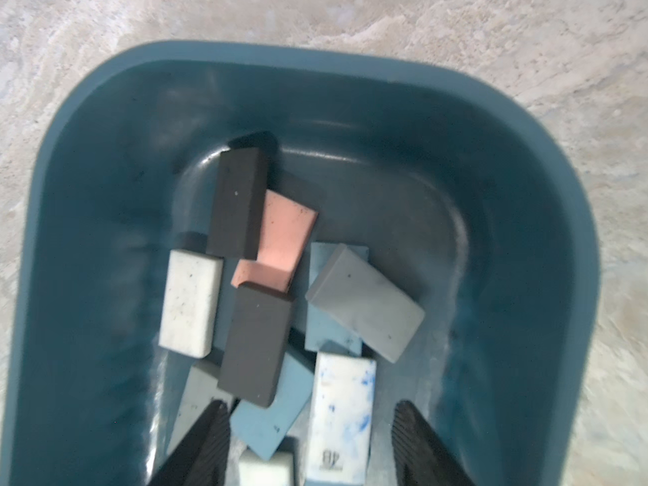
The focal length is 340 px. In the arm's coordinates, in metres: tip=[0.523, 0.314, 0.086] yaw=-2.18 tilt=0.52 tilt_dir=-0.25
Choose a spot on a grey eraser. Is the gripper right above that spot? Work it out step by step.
Grey eraser: pixel (363, 314)
Where the gripper would land: (337, 361)
Offset right in the picture ≈ 0.012 m
Offset up in the picture ≈ 0.020 m
Picture right, in the arm's axes = (cos(yaw), sin(yaw)) = (cos(-2.18), sin(-2.18)) = (-0.572, -0.820)
Picture up, in the arm's axes = (-sin(yaw), cos(yaw)) = (0.820, -0.572)
Move = offset right × picture right + offset up × picture up = 0.012 × (-0.572, -0.820) + 0.020 × (0.820, -0.572) = (0.010, -0.021) m
Goal = tip + move = (0.523, 0.314) + (0.010, -0.021) = (0.533, 0.293) m
Length of the move = √(0.010² + (-0.021)²) = 0.023 m
Lined up (within 0.02 m)? 0.023 ≥ 0.02, so no
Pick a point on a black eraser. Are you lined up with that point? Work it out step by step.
Black eraser: pixel (241, 204)
Where the gripper would land: (337, 361)
Offset right in the picture ≈ -0.040 m
Offset up in the picture ≈ 0.061 m
Picture right, in the arm's axes = (cos(yaw), sin(yaw)) = (cos(-2.18), sin(-2.18)) = (-0.572, -0.820)
Picture up, in the arm's axes = (-sin(yaw), cos(yaw)) = (0.820, -0.572)
Move = offset right × picture right + offset up × picture up = -0.040 × (-0.572, -0.820) + 0.061 × (0.820, -0.572) = (0.073, -0.002) m
Goal = tip + move = (0.523, 0.314) + (0.073, -0.002) = (0.596, 0.312) m
Length of the move = √(0.073² + (-0.002)²) = 0.073 m
Lined up (within 0.02 m)? 0.073 ≥ 0.02, so no
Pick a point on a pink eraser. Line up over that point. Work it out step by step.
Pink eraser: pixel (286, 235)
Where the gripper would land: (337, 361)
Offset right in the picture ≈ -0.022 m
Offset up in the picture ≈ 0.049 m
Picture right, in the arm's axes = (cos(yaw), sin(yaw)) = (cos(-2.18), sin(-2.18)) = (-0.572, -0.820)
Picture up, in the arm's axes = (-sin(yaw), cos(yaw)) = (0.820, -0.572)
Move = offset right × picture right + offset up × picture up = -0.022 × (-0.572, -0.820) + 0.049 × (0.820, -0.572) = (0.053, -0.010) m
Goal = tip + move = (0.523, 0.314) + (0.053, -0.010) = (0.576, 0.304) m
Length of the move = √(0.053² + (-0.010)²) = 0.054 m
Already lined up (within 0.02 m)? 0.054 ≥ 0.02, so no
